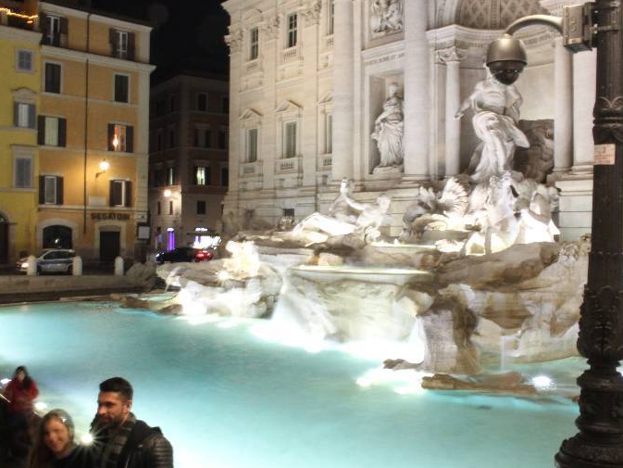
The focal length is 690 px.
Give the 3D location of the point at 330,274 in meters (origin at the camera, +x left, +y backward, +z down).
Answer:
(-0.35, -12.48, 0.73)

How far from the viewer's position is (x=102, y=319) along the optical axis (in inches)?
590

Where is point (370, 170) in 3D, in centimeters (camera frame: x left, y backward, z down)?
(-177, -2073, -191)

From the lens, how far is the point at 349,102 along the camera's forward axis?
69.2ft

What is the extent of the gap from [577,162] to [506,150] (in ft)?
6.98

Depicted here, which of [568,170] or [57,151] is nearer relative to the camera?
[568,170]

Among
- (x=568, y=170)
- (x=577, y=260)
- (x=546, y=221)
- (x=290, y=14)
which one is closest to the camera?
(x=577, y=260)

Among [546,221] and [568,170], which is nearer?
[546,221]

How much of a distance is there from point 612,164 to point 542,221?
866 cm

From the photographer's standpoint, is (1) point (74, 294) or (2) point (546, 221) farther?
(1) point (74, 294)

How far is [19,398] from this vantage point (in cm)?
633

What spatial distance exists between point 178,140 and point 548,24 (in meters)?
39.6

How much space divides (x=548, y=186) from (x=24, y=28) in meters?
25.8

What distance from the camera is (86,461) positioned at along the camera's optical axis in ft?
10.4

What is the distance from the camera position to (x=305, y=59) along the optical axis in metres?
24.1

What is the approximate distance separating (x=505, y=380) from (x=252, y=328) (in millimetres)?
6223

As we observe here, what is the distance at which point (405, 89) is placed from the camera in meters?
18.8

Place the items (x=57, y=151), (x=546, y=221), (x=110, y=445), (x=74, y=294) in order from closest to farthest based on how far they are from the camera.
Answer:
(x=110, y=445) < (x=546, y=221) < (x=74, y=294) < (x=57, y=151)

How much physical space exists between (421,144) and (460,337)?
9.66 metres

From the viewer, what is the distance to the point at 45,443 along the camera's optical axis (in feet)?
10.8

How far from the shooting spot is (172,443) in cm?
661

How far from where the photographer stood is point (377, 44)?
2057 centimetres

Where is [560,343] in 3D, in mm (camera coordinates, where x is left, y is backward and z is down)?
(-3649, -10087, 1600)
